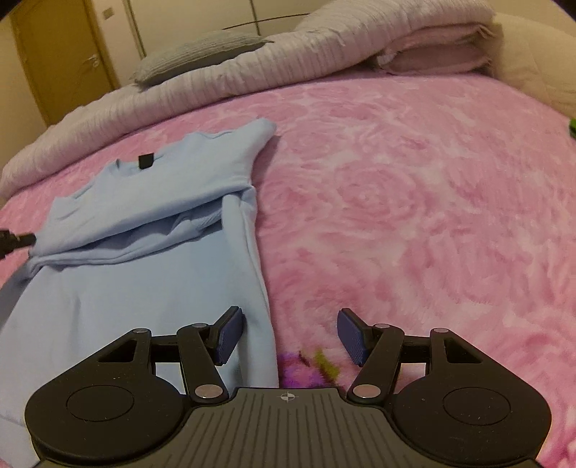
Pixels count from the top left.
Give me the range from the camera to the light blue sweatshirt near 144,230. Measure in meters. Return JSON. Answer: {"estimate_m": 0.244}
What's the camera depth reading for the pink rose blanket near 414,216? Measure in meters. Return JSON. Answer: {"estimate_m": 0.210}
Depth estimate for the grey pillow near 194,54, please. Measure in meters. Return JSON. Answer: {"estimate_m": 0.551}
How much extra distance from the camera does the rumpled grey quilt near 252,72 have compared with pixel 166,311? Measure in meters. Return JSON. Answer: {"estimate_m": 0.335}
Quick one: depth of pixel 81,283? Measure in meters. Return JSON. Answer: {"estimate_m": 0.235}
